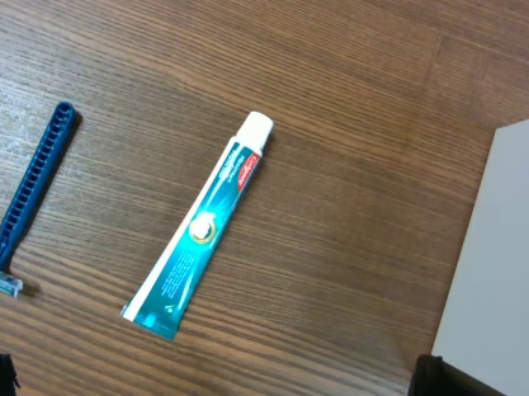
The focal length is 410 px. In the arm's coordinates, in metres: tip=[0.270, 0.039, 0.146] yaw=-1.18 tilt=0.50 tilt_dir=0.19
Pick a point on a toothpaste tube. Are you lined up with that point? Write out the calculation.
Toothpaste tube: pixel (154, 310)
Spot straight below the gripper: (185, 293)
Gap right in the picture ≈ -0.018 m
Gap up in the picture ≈ -0.010 m
Picture right, in the arm's axes = (cos(yaw), sin(yaw)) = (cos(-1.18), sin(-1.18)) = (0.381, -0.925)
Picture up, in the arm's axes = (-sin(yaw), cos(yaw)) = (0.925, 0.381)
Move = gap right * picture right + gap up * picture up = -0.018 * (0.381, -0.925) + (-0.010) * (0.925, 0.381) = (-0.016, 0.013) m
Target = tip + move = (0.270, 0.039) + (-0.016, 0.013) = (0.254, 0.052) m
Length of the move = sqrt((-0.016)^2 + 0.013^2) = 0.021 m
Lined up (within 0.02 m)? 0.021 >= 0.02, so no
